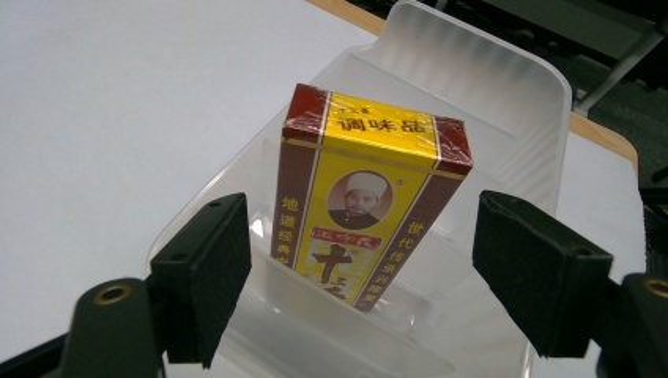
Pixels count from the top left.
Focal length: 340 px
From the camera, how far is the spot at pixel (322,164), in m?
0.114 meters
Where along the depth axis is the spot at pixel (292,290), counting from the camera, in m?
0.156 meters
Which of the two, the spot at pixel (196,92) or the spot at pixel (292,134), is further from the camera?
the spot at pixel (196,92)
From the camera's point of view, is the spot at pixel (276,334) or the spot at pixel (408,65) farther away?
the spot at pixel (408,65)
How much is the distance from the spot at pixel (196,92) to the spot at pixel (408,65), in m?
0.168 meters
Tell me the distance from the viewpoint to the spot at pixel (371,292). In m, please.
0.173 meters
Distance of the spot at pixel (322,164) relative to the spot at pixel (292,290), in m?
0.070 meters
